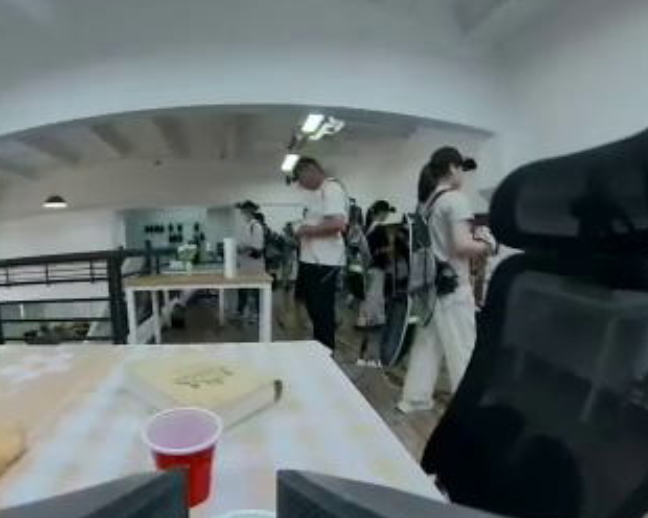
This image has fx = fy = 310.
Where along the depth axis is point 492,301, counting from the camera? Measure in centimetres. 66.5 centimetres
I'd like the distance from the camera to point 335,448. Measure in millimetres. 340 millimetres
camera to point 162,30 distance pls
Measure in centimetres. 235.1 centimetres
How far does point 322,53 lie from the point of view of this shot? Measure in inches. 108.1 inches
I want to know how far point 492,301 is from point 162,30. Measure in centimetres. 322.0 centimetres
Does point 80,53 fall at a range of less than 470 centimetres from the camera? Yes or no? yes
